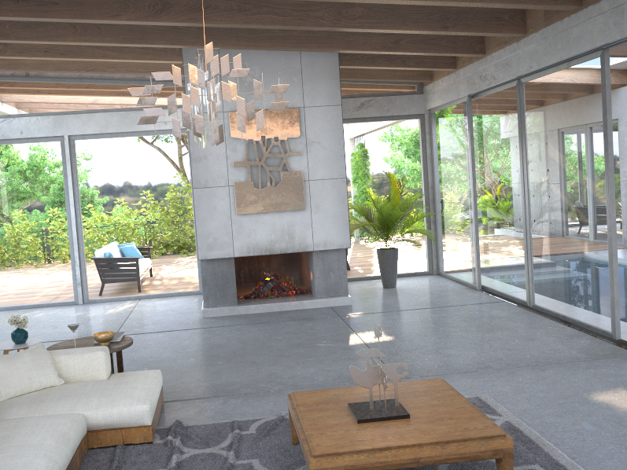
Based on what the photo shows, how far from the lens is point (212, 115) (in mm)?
3602

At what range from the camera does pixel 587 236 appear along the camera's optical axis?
7091 millimetres

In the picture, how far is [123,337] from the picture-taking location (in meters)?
6.12

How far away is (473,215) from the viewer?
9.89 metres

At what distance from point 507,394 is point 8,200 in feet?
27.9

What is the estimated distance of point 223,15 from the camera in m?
7.22

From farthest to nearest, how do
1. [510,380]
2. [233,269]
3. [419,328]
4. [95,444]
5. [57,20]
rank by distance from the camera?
[233,269], [419,328], [57,20], [510,380], [95,444]

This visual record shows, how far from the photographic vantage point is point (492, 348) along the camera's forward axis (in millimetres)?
6698

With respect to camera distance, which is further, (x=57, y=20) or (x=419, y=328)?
(x=419, y=328)

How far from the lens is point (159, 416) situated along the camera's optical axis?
520 cm

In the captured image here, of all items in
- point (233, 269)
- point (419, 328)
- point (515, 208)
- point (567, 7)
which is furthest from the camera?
point (233, 269)

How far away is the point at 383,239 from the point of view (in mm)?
10752

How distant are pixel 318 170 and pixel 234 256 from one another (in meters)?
1.59

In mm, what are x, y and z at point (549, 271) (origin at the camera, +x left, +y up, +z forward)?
(-2656, -411, 7965)

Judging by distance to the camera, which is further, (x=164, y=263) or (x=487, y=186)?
(x=164, y=263)

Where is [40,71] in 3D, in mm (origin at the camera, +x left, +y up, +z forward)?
(4083, 2442, 10272)

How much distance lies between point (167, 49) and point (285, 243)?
3072 mm

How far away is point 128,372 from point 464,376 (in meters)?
2.73

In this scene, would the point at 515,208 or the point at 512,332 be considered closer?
the point at 512,332

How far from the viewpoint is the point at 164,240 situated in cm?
1117

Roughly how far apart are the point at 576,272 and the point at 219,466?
466 cm

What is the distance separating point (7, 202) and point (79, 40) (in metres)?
3.78

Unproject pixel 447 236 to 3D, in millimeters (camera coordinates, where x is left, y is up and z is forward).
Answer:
(-2119, -30, 11152)
